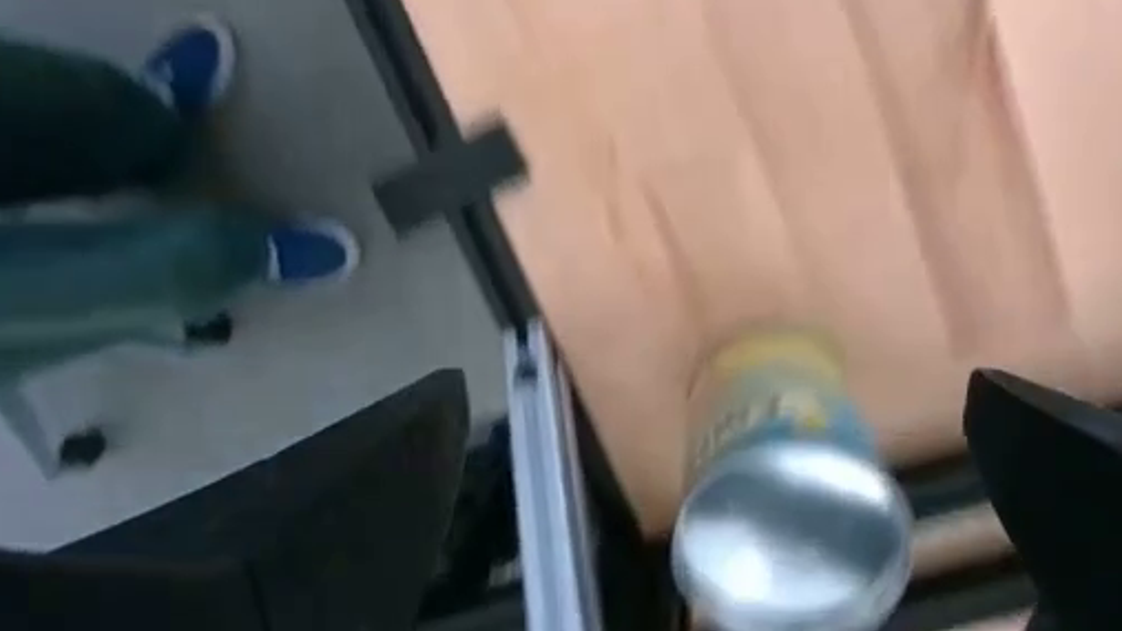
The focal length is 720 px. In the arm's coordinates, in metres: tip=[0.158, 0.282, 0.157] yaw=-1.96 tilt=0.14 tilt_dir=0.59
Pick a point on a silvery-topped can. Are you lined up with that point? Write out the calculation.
Silvery-topped can: pixel (788, 501)
Going straight down, the gripper lands at: (740, 195)
Error right in the image ≈ 0.017 m
Error up in the image ≈ -0.067 m
Image right, in the arm's axes = (cos(yaw), sin(yaw)) = (cos(-1.96), sin(-1.96)) = (-0.379, -0.925)
Image up, in the arm's axes = (-sin(yaw), cos(yaw)) = (0.925, -0.379)
Move = error right × image right + error up × image up = 0.017 × (-0.379, -0.925) + (-0.067) × (0.925, -0.379) = (-0.068, 0.010) m
Goal = tip + move = (0.158, 0.282) + (-0.068, 0.010) = (0.090, 0.292) m
Length of the move = √((-0.068)² + 0.010²) = 0.069 m
Lined up (within 0.02 m)? 0.069 ≥ 0.02, so no
